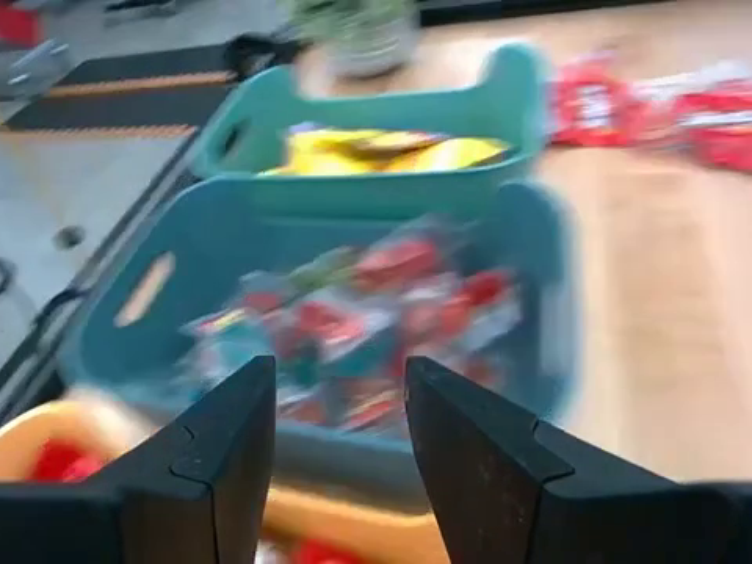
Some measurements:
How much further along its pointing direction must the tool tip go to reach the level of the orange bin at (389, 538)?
Moving straight along its axis, the tool tip reaches the level of the orange bin at (389, 538) after 1.5 in.
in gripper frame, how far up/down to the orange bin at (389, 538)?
The up/down move of the end effector in its own frame that lines it up with the orange bin at (389, 538) is 3.4 in down.
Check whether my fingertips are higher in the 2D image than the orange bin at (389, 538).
Yes.
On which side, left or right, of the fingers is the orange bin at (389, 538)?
Compared with the jaws, the orange bin at (389, 538) is off to the right.
